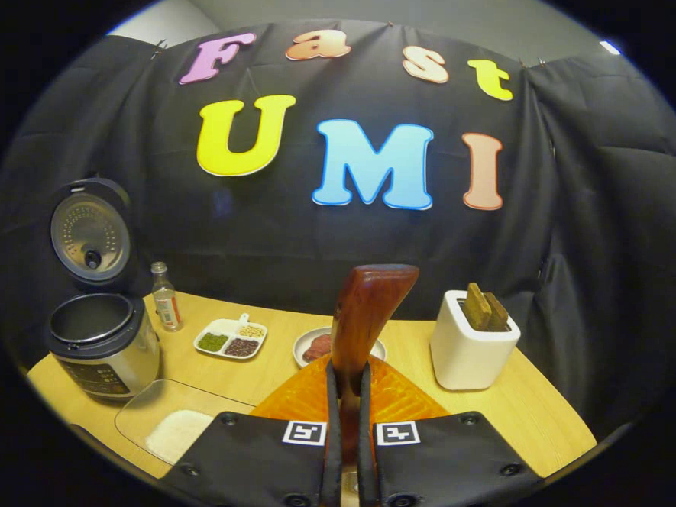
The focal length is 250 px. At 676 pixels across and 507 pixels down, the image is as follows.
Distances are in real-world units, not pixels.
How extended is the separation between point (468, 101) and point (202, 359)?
118.2cm

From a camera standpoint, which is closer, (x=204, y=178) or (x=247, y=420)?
(x=247, y=420)

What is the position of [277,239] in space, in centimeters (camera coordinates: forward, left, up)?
(73.1, 18.4, 4.8)

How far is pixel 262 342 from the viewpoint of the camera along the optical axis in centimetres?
52.5

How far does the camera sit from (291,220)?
719mm

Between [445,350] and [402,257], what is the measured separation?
0.380 m

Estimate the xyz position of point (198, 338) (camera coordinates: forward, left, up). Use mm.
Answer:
(490, 337, -232)

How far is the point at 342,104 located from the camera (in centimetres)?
64.4

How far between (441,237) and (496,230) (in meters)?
0.218

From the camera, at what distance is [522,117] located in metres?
0.614

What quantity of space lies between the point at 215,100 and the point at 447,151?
2.669ft

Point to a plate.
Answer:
(305, 343)

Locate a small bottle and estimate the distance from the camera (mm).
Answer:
(165,298), 482 mm

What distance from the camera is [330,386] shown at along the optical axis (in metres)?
0.099

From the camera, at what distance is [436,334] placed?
0.501 metres

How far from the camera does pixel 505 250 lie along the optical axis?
708mm

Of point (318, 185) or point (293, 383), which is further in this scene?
point (318, 185)

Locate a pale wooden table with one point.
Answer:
(531,418)

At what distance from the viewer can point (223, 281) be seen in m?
0.762

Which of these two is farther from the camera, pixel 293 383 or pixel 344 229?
pixel 344 229
